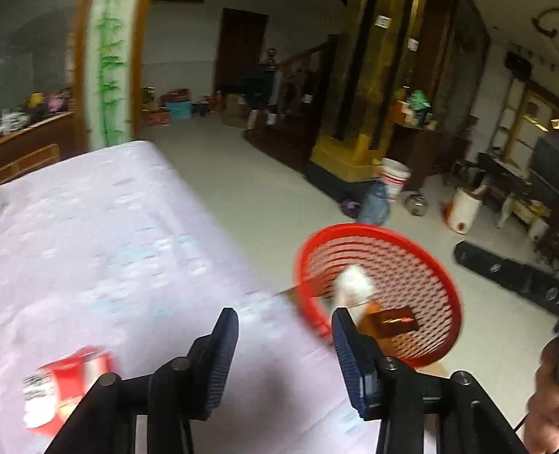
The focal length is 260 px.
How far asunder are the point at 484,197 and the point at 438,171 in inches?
36.00

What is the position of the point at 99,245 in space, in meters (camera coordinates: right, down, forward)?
(-0.240, 0.019, 0.279)

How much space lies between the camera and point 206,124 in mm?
3507

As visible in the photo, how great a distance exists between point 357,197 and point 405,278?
1806 millimetres

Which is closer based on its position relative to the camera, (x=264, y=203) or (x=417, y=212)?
(x=264, y=203)

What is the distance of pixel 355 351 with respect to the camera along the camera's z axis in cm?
8.1

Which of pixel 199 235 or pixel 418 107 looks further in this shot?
pixel 418 107

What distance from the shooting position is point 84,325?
18.6 centimetres

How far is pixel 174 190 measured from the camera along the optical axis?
1.338ft

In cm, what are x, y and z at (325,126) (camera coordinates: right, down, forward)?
(37.1, -82.9, 196.7)

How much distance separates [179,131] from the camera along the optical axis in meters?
3.166

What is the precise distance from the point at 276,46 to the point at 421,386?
552.8 centimetres

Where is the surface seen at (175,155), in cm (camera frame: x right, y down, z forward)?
(-108.5, -76.2, 246.2)

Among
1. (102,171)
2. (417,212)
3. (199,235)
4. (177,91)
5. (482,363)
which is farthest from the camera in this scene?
(177,91)

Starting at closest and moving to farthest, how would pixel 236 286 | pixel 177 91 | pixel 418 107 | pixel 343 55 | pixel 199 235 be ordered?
pixel 236 286
pixel 199 235
pixel 343 55
pixel 418 107
pixel 177 91

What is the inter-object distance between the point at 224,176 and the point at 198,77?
9.852 feet

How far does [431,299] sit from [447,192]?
3436mm

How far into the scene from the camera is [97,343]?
0.175 meters

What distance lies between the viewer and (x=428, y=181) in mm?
3076

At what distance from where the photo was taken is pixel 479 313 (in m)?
1.266

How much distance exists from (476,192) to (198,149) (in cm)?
359.5

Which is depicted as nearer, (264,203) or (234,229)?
(234,229)

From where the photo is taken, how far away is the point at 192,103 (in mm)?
3847
